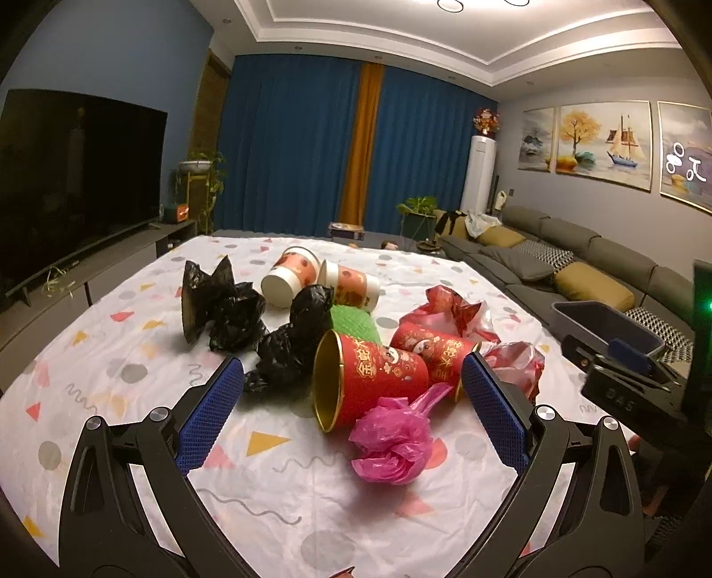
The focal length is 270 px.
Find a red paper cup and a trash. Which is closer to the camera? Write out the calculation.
Red paper cup: pixel (354, 372), depth ≈ 18.8 cm
Trash: pixel (394, 438), depth ≈ 15.4 cm
Depths: 15.4 < 18.8
Answer: trash
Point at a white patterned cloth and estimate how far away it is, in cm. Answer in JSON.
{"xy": [280, 486], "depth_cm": 14.6}
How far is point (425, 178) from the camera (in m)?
3.343
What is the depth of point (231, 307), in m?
0.274
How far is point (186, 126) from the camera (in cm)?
196.5
